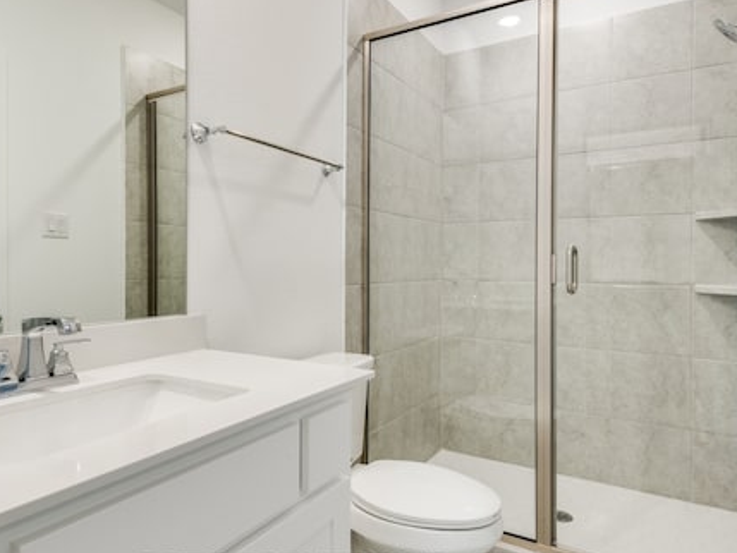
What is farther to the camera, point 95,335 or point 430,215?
point 430,215

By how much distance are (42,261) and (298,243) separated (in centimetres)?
86

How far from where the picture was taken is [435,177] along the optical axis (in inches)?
89.6

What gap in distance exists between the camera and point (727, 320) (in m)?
1.89

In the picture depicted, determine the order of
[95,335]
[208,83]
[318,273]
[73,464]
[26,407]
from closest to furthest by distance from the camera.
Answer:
1. [73,464]
2. [26,407]
3. [95,335]
4. [208,83]
5. [318,273]

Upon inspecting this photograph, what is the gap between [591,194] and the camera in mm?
2001

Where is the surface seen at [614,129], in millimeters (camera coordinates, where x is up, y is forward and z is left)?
(568, 2013, -939)

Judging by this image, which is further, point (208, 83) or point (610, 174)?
point (610, 174)

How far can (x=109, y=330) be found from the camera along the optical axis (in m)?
1.07

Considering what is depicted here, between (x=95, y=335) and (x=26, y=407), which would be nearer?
(x=26, y=407)

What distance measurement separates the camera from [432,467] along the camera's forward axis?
1.64 meters

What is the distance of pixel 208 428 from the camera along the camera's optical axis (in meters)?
0.68

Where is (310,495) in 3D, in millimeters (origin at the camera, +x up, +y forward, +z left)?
(-392, 922, 107)

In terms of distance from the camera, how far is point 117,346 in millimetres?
1083

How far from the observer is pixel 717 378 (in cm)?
194

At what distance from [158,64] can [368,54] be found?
1140 mm

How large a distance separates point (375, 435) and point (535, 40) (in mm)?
1660

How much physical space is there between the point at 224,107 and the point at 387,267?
1.03 metres

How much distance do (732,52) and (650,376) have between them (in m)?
1.21

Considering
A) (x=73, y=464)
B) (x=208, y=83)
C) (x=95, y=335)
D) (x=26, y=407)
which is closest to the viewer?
(x=73, y=464)

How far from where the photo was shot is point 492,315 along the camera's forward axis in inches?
83.8

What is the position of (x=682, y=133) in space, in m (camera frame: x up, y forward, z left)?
(0.54, 1.96, -1.16)

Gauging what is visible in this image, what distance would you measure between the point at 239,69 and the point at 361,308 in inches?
41.9
